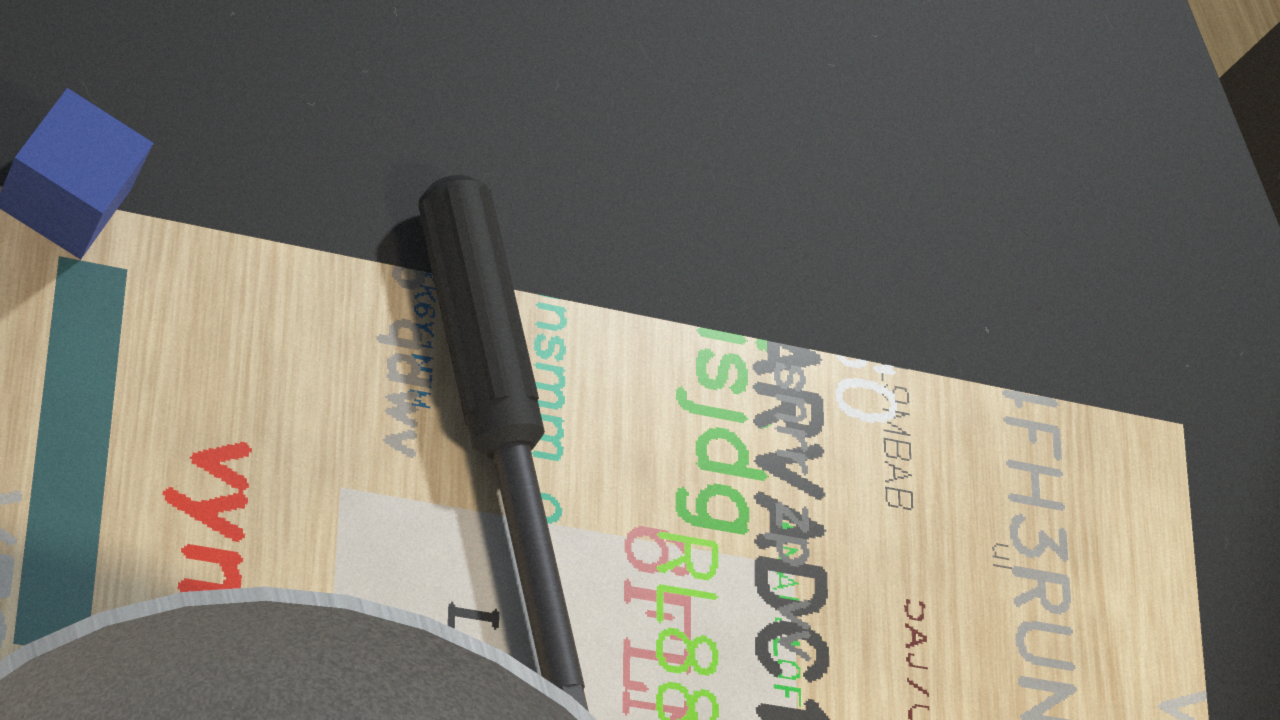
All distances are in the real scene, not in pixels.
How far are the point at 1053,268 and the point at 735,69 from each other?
103 millimetres

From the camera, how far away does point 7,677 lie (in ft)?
1.78

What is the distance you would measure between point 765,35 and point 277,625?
267 millimetres

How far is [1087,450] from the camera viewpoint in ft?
2.49

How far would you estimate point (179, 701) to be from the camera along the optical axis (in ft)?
1.93

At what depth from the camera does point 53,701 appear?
567 mm

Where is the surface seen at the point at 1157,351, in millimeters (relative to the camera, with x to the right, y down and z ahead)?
(141, -2, 783)

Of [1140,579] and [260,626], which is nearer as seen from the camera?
[260,626]

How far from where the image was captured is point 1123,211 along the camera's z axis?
0.80m

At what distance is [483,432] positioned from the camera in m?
0.68

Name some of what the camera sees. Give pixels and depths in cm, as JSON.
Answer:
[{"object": "cube", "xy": [73, 173], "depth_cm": 65.2}]

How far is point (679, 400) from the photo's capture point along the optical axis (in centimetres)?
71.7

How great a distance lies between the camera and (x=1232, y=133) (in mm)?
830

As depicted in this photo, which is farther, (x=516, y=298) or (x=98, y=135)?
(x=516, y=298)

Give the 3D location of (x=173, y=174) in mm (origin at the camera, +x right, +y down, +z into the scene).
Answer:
(-112, -45, 689)

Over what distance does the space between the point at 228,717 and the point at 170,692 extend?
0.02 metres

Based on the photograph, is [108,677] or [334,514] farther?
[334,514]

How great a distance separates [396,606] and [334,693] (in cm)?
6.7
